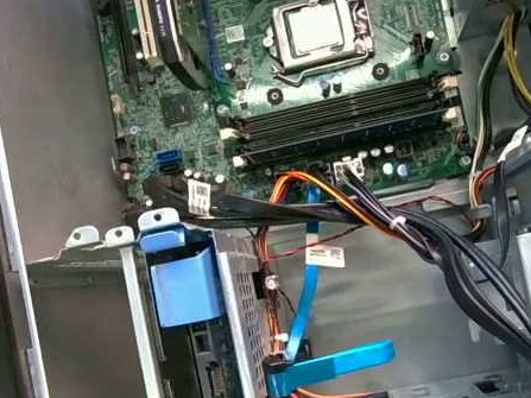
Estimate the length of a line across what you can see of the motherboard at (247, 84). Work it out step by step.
Real span: about 24.4 cm
Edge pixels: (109, 88), (458, 78)
Span in the image = sqrt((458 - 109)^2 + (88 - 78)^2) = 349 px
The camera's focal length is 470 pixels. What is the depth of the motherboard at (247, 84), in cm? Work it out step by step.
Distance = focal length * real span / span in the image = 470 * 24.4 / 349 = 32.9 cm
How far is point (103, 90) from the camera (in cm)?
34.0
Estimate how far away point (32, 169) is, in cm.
24.5
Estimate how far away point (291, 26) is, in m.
0.324
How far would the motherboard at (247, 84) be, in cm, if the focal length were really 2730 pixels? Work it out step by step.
Distance = focal length * real span / span in the image = 2730 * 24.4 / 349 = 190.9 cm
